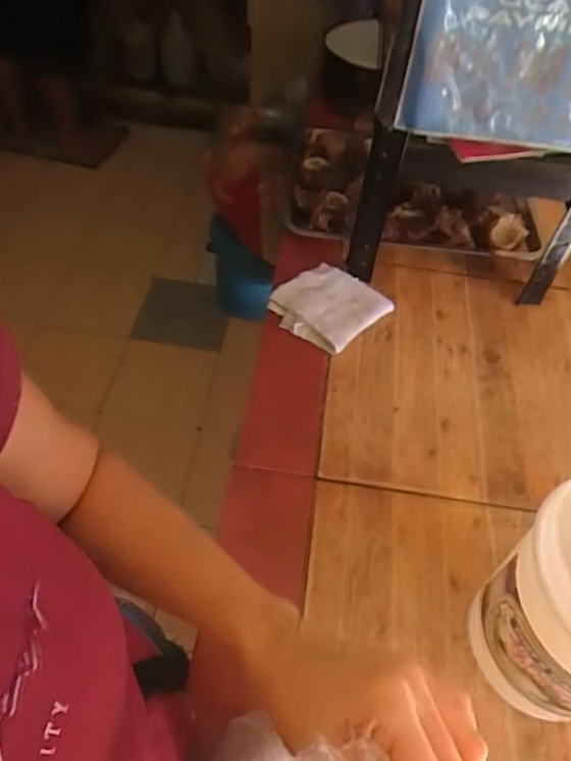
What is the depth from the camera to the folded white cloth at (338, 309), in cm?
84.3
